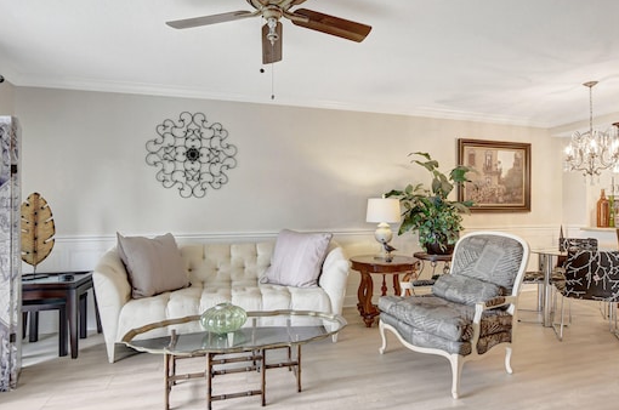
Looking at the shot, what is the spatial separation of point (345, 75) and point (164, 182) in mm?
2067

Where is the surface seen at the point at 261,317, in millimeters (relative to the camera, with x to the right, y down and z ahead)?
(-333, 786, 2622)

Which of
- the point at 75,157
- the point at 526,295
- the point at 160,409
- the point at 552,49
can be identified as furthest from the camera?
the point at 526,295

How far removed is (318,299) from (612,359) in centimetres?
231

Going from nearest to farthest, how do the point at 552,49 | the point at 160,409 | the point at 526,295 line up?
1. the point at 160,409
2. the point at 552,49
3. the point at 526,295

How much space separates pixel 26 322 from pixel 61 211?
1025 mm

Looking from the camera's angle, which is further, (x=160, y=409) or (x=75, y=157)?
(x=75, y=157)

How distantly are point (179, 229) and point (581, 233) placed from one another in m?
5.19

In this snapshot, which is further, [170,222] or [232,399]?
[170,222]

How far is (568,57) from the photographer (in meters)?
2.97

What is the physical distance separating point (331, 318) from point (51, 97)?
3295 millimetres

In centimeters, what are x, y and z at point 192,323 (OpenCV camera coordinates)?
(-86, 87, 278)

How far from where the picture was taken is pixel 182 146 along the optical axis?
153 inches

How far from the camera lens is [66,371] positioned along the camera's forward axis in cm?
267

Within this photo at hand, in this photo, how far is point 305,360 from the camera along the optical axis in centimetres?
284

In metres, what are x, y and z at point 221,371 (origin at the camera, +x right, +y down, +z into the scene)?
(-0.51, 0.97, 2.18)

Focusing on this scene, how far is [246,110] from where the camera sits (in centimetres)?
407

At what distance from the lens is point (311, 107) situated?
13.9ft

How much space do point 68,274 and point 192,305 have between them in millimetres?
1290

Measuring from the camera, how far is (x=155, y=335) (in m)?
2.73

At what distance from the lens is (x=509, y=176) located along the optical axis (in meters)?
4.93

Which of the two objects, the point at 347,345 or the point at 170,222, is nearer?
the point at 347,345

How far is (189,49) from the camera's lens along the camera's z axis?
2.95 m
